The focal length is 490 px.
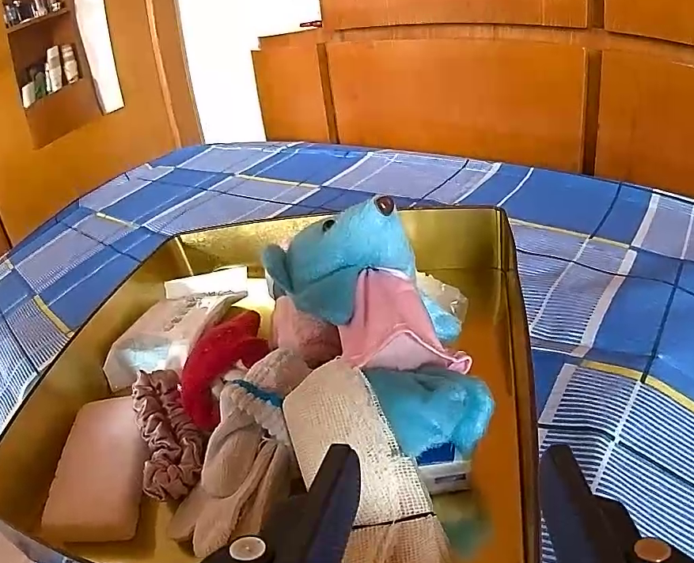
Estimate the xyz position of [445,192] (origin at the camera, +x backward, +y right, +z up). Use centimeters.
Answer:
(-47.4, 9.6, 8.9)

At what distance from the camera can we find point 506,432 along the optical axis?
0.223m

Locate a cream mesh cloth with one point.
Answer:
[373, 445]

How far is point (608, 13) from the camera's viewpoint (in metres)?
0.383

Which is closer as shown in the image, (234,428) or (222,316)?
(234,428)

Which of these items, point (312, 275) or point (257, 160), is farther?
point (257, 160)

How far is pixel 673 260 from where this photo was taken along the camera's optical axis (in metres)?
0.315

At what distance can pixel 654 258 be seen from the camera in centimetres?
32.2

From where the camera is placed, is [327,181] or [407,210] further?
[327,181]

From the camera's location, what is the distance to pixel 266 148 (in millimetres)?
736

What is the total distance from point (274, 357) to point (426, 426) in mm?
88

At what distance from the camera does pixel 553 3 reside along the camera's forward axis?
416 millimetres

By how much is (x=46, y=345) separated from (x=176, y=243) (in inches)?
6.08

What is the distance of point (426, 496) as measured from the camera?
165mm

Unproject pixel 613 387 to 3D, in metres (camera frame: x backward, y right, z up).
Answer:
(-0.217, 0.135, -0.053)

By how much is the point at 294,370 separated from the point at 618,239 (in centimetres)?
28.8

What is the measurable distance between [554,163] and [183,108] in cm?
170.8

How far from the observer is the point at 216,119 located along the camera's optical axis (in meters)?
1.821
